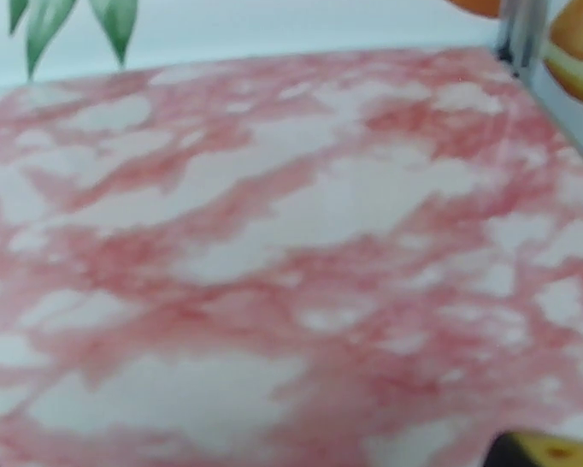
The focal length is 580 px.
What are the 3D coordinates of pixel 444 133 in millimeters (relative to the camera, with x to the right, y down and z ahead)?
(98, -63, 350)

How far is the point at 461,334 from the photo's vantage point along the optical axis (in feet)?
0.793

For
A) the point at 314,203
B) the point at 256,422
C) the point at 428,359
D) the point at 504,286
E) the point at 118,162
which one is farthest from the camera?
the point at 118,162

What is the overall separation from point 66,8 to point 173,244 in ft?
0.794

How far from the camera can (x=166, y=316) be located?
246 millimetres

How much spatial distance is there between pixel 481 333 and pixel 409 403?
51 millimetres

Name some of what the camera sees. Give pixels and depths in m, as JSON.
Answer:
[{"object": "back wall", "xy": [274, 2], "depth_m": 0.425}]

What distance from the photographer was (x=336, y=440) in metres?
0.206

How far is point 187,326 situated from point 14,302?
0.283ft

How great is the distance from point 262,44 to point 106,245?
0.246 meters

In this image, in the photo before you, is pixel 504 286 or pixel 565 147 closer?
pixel 504 286

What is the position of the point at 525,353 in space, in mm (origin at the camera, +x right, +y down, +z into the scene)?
(105, 54, 234)

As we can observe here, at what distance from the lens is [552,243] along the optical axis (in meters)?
0.282

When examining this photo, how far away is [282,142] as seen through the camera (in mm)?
340

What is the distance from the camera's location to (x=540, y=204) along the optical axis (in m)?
0.304

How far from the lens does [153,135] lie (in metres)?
0.344

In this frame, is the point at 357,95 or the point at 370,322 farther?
the point at 357,95

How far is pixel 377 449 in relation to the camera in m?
0.203
